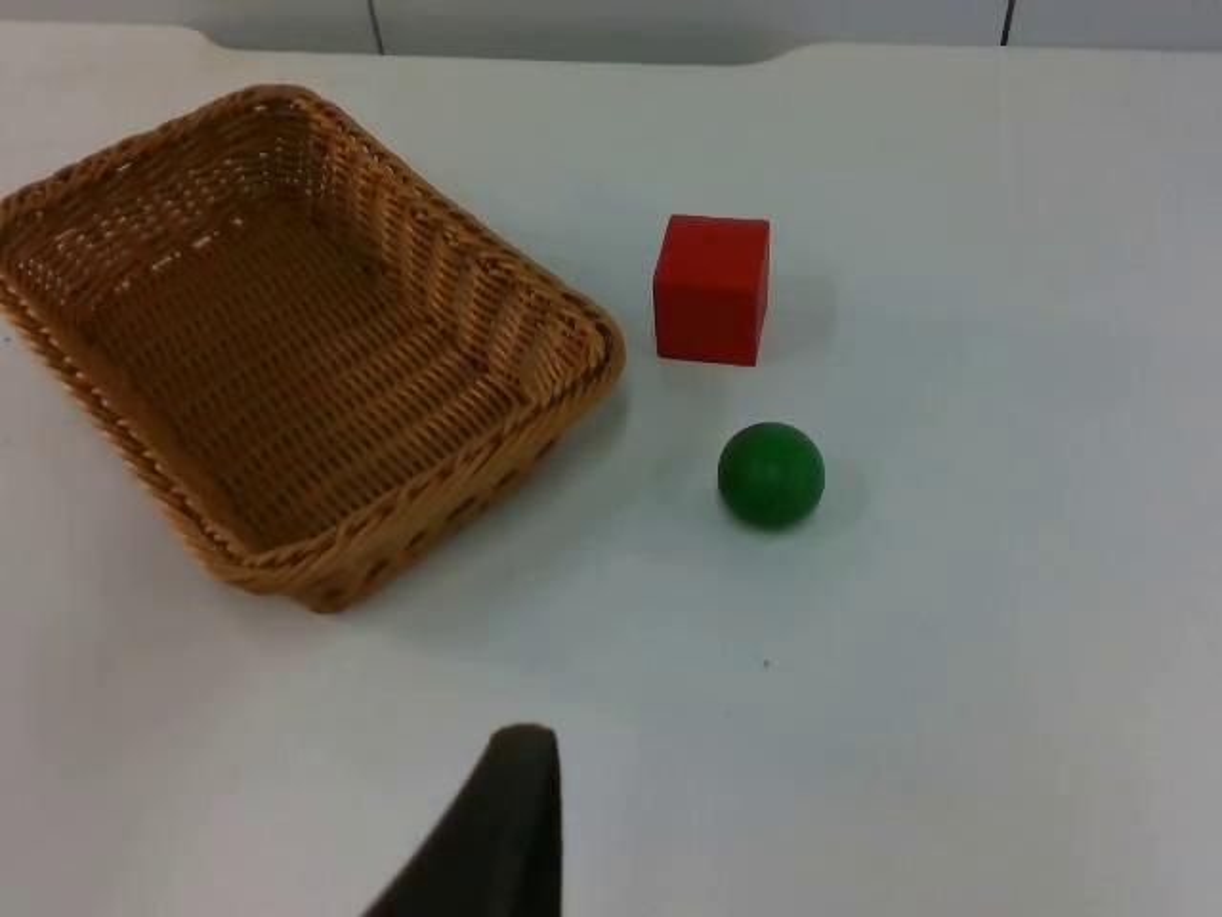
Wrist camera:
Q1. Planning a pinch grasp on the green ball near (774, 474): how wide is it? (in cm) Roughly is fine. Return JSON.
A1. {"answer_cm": 4}

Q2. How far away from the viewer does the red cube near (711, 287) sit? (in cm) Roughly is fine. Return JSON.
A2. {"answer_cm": 51}

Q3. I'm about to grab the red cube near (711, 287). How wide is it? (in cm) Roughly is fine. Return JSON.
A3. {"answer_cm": 5}

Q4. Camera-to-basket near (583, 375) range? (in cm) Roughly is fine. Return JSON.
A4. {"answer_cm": 46}

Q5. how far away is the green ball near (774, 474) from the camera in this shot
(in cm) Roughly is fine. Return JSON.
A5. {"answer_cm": 46}

